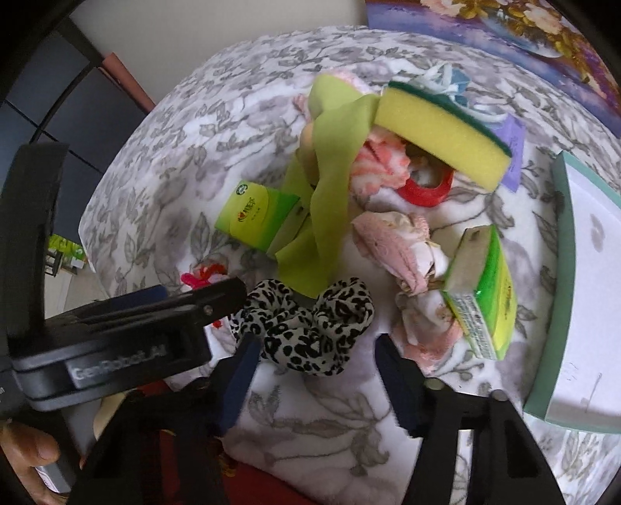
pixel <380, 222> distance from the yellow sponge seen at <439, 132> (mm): 55
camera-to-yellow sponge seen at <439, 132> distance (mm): 88
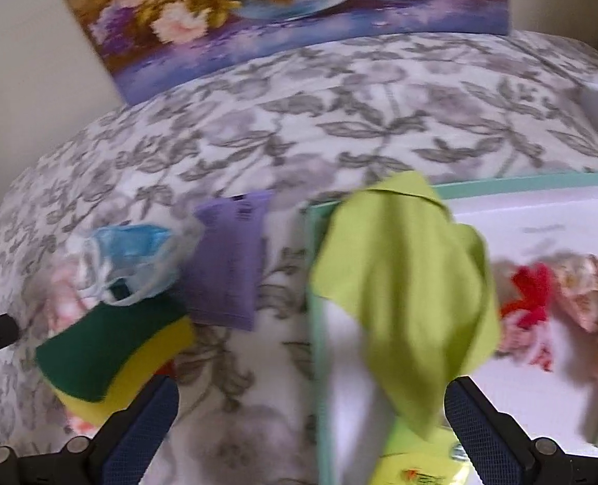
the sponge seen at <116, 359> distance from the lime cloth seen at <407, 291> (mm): 150
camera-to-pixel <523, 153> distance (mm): 206
